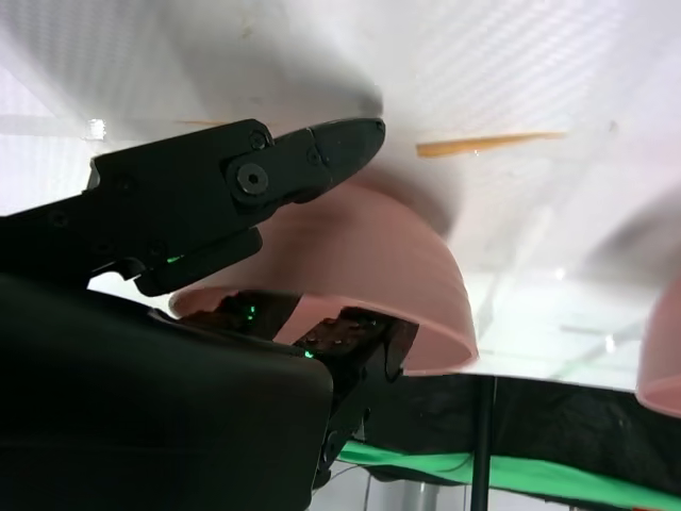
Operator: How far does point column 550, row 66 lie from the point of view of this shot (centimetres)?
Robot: 11.3
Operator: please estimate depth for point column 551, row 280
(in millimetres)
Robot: 237
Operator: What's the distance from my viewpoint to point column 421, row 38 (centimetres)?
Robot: 11.2
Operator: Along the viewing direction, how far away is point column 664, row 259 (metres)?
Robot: 0.197
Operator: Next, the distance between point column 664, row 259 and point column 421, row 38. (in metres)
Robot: 0.168
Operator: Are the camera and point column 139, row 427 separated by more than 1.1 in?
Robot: yep
